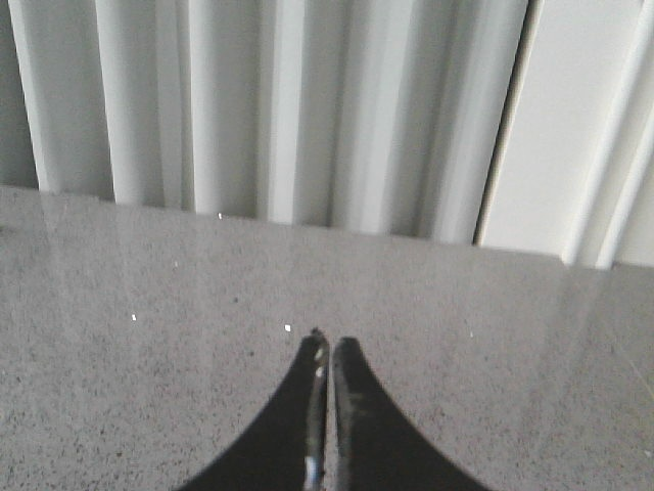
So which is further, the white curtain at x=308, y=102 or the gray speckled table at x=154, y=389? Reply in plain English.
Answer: In this photo, of the white curtain at x=308, y=102 and the gray speckled table at x=154, y=389, the more distant one is the white curtain.
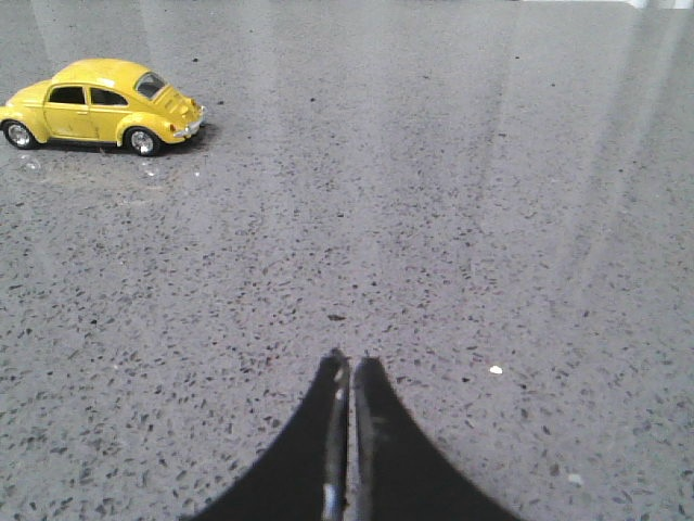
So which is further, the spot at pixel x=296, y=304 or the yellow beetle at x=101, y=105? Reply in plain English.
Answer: In this photo, of the spot at pixel x=296, y=304 and the yellow beetle at x=101, y=105, the more distant one is the yellow beetle at x=101, y=105.
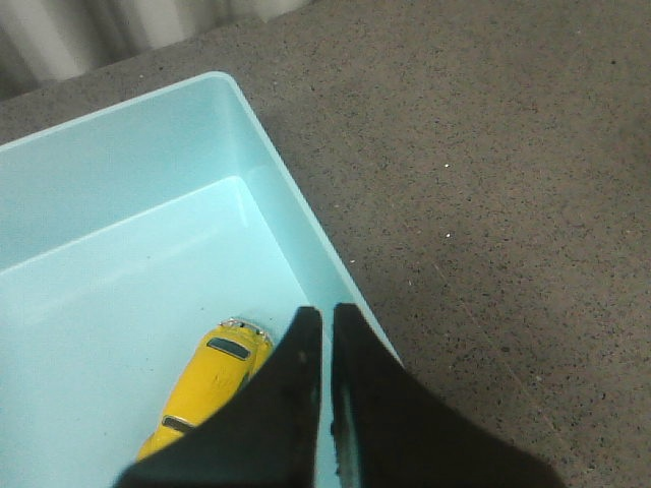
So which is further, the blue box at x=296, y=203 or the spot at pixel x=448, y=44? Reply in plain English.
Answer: In this photo, of the blue box at x=296, y=203 and the spot at pixel x=448, y=44, the more distant one is the spot at pixel x=448, y=44.
